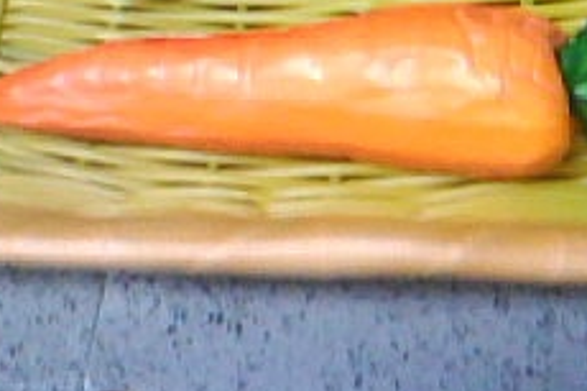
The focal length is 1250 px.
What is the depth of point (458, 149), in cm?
27.4
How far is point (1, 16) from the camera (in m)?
0.323
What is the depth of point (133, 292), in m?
0.307
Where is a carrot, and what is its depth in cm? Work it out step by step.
Pixel: (419, 85)
Edge pixels: (59, 56), (567, 98)
Apparent span = √((567 - 59)² + (98 - 56)²) = 510 px
Real span ≈ 11.9 cm
Distance = focal length · real span / apparent span = 1250 · 11.9 / 510 = 29.2 cm
